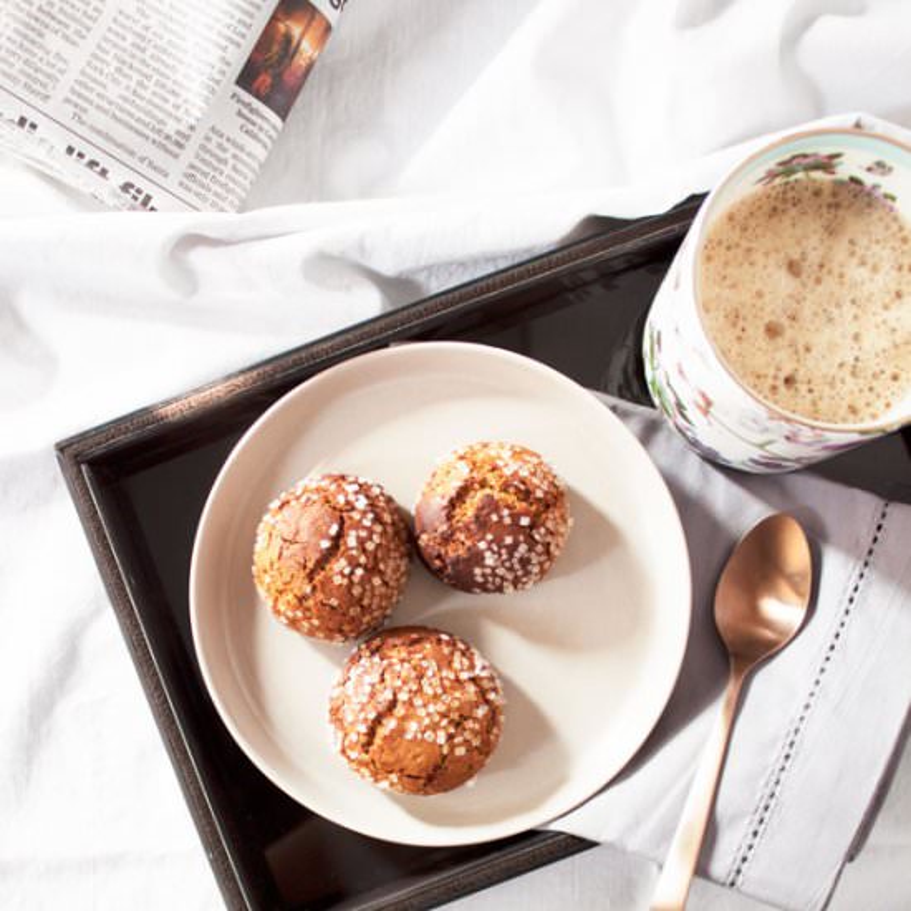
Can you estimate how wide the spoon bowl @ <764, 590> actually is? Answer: 3.4 cm
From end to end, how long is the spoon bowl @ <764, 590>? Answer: 5.8 cm
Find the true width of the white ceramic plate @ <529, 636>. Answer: 19.1 cm
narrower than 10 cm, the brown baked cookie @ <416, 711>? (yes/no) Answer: yes
